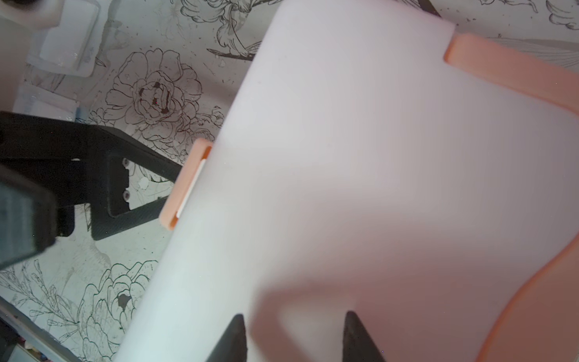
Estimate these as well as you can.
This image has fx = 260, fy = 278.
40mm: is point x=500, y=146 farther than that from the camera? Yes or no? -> yes
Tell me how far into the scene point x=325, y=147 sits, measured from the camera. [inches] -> roughly 4.1in
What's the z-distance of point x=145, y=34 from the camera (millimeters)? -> roughly 294mm
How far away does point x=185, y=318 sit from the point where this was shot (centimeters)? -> roughly 10.6cm
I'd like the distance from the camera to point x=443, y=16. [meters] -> roughly 0.250m
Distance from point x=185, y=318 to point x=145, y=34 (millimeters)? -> roughly 300mm
